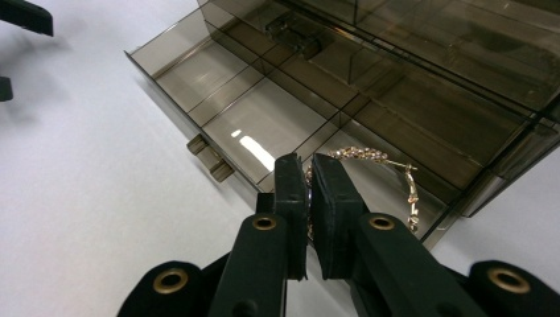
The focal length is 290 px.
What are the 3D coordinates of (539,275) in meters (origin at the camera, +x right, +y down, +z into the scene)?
(0.113, 0.051, 0.125)

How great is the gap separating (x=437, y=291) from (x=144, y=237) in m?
0.156

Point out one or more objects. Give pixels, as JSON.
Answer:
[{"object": "gold bracelet", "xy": [369, 156]}]

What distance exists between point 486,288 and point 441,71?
7.7cm

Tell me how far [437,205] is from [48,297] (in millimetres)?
210

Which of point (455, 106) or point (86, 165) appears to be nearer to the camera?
point (455, 106)

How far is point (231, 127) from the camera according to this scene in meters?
0.193

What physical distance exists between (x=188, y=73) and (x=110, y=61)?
0.283ft

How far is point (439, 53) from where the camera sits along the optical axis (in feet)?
0.320

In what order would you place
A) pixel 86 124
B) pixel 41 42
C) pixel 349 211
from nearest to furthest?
pixel 349 211 → pixel 86 124 → pixel 41 42

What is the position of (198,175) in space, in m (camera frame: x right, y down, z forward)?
(-0.050, 0.010, 0.178)

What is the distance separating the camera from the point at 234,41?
216 mm

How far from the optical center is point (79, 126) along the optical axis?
218 mm

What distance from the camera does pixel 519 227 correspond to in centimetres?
13.6

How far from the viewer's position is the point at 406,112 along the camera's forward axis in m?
0.128

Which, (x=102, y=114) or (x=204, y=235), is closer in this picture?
(x=204, y=235)

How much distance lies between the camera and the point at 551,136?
84 mm

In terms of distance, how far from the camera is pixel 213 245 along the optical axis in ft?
0.503
